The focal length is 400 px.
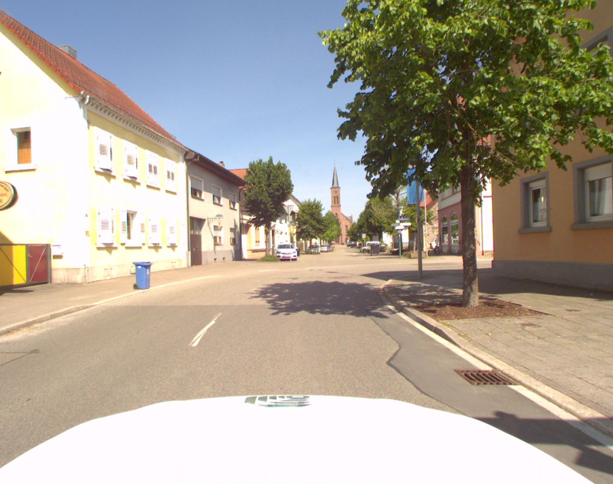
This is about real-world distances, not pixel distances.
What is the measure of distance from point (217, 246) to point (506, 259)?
20.6 m

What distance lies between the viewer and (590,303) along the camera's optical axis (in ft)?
26.5

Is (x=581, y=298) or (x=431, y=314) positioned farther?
(x=581, y=298)

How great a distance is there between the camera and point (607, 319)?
674cm

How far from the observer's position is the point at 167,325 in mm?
7433

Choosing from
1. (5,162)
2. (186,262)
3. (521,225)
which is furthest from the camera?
(186,262)

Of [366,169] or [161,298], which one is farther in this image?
[161,298]

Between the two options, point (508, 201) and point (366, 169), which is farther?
point (508, 201)

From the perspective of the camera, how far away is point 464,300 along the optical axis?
8.04m

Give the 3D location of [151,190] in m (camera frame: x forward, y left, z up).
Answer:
(20.12, 8.13, 2.62)

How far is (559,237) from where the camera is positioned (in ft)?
37.4

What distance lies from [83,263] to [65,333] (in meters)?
8.74

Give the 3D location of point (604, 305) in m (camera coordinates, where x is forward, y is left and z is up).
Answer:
(7.83, -5.39, -1.16)

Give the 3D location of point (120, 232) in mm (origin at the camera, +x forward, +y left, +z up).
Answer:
(17135, 8386, 404)

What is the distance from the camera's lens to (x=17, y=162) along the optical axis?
1529 cm

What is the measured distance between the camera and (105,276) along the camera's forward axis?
631 inches

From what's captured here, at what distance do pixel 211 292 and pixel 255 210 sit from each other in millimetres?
18597

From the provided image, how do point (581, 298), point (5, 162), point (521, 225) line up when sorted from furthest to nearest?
point (5, 162) > point (521, 225) > point (581, 298)

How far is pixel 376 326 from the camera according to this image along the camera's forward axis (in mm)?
7205

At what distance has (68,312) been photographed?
871 centimetres

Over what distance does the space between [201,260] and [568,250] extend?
70.7ft

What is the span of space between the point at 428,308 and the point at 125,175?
49.3 ft

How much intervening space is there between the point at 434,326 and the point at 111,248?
1440 cm
